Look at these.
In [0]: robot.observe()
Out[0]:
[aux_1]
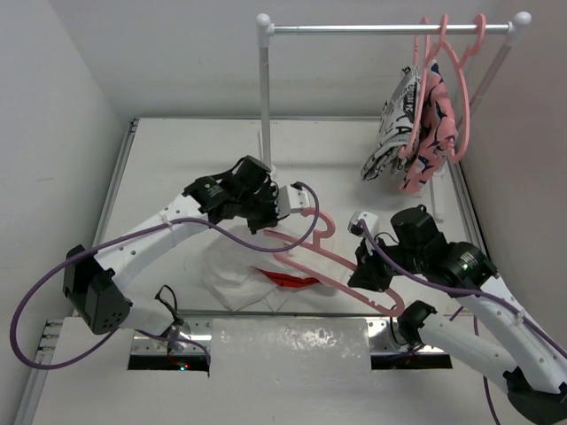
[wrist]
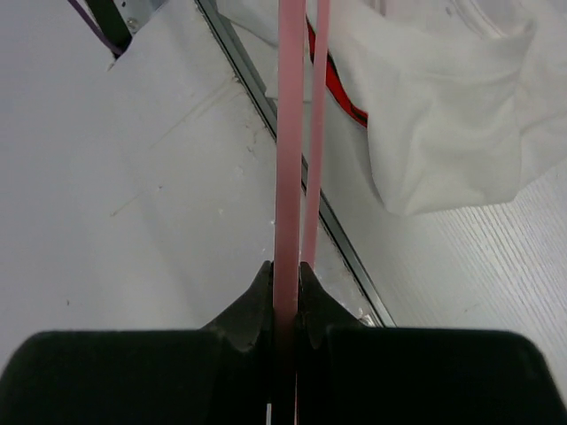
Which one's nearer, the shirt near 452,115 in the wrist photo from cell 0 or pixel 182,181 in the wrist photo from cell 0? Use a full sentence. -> Comparing how far the shirt near 452,115 in the wrist photo from cell 0 and pixel 182,181 in the wrist photo from cell 0 are from the camera, the nearer is the shirt near 452,115 in the wrist photo from cell 0.
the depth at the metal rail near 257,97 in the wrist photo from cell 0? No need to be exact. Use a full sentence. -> The metal rail near 257,97 in the wrist photo from cell 0 has a depth from the camera of 37 cm.
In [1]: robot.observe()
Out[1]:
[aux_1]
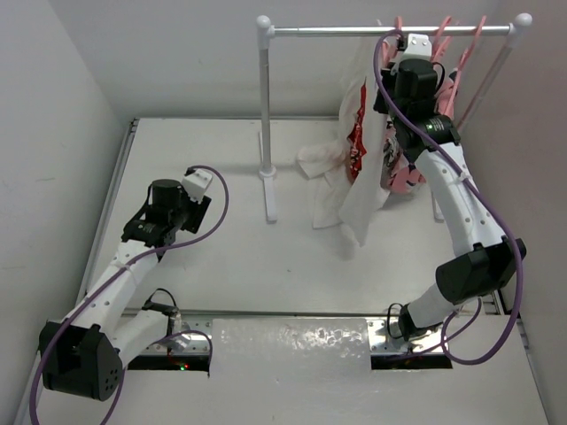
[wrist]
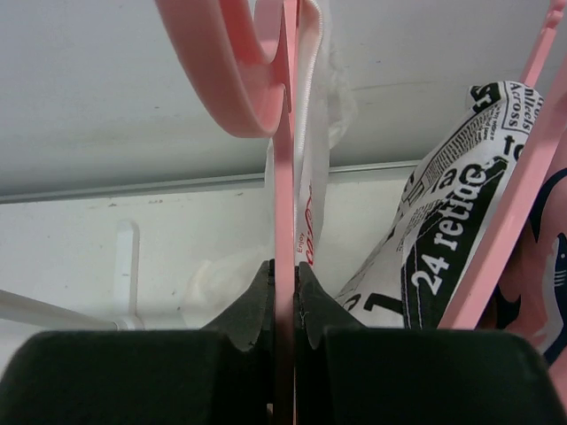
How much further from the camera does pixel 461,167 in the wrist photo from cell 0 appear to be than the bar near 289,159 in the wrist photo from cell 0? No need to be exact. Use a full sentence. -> The additional distance from the camera to pixel 461,167 in the wrist photo from cell 0, beyond the bar near 289,159 in the wrist photo from cell 0, is 21 cm.
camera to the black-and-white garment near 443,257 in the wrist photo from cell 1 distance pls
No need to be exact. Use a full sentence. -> The black-and-white garment near 443,257 in the wrist photo from cell 1 has a depth from the camera of 18 cm.
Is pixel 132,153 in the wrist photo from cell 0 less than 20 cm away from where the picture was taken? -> No
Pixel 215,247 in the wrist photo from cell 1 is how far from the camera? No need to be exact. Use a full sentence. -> The image puts pixel 215,247 in the wrist photo from cell 1 at a depth of 57 cm.
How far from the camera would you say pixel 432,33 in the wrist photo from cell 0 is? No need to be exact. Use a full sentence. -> The estimated depth of pixel 432,33 in the wrist photo from cell 0 from the camera is 28 cm.
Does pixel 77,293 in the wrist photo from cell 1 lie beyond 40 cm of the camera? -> Yes
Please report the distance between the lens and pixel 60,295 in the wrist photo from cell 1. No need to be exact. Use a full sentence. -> Along the camera's viewing axis, pixel 60,295 in the wrist photo from cell 1 is 56 cm out.
